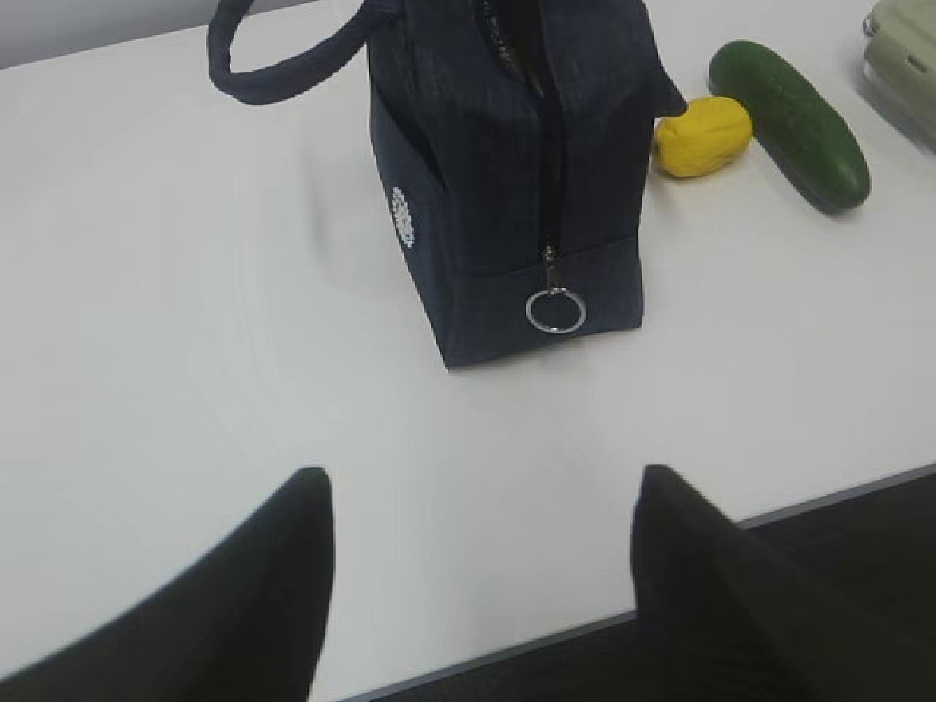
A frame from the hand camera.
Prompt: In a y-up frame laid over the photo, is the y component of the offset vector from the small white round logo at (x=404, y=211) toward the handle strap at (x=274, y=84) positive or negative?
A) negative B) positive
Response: B

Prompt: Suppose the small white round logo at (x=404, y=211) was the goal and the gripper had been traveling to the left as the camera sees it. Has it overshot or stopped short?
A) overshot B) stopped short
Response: B

